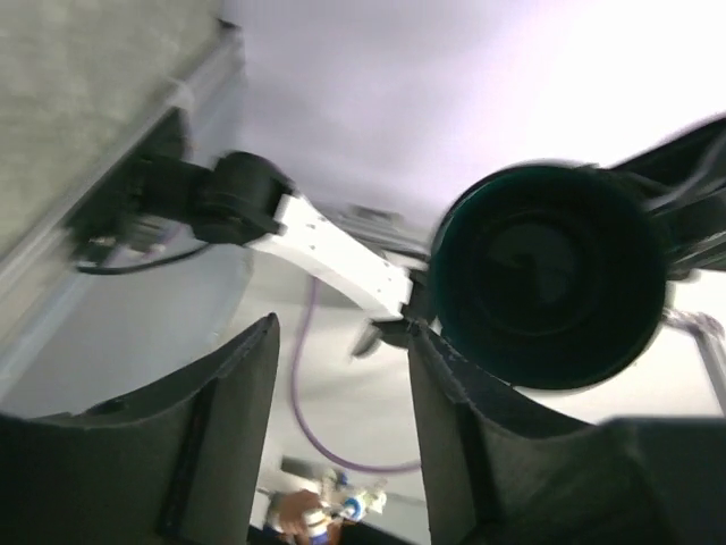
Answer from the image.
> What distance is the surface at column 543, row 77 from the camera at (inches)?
About 23.5 inches
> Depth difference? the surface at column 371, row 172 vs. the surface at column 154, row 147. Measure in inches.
About 11.9 inches
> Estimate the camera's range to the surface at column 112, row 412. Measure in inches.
About 2.8 inches
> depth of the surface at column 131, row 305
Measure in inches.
About 20.2 inches
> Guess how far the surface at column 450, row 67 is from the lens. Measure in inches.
About 23.8 inches
